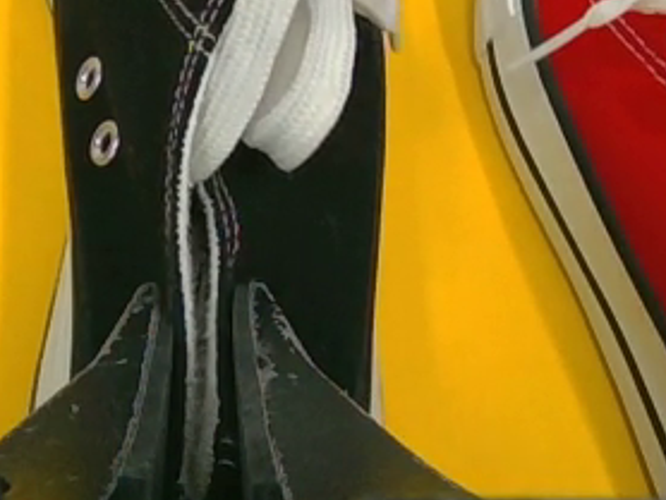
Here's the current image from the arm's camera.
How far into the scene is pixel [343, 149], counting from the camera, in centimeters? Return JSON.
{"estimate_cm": 15.4}

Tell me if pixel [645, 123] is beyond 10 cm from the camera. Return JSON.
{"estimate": true}

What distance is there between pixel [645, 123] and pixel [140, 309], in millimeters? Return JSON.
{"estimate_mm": 143}

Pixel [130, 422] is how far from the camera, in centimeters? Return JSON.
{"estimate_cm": 8.9}

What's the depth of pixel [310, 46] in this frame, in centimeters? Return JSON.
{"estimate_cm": 14.5}

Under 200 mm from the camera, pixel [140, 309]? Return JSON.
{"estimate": true}

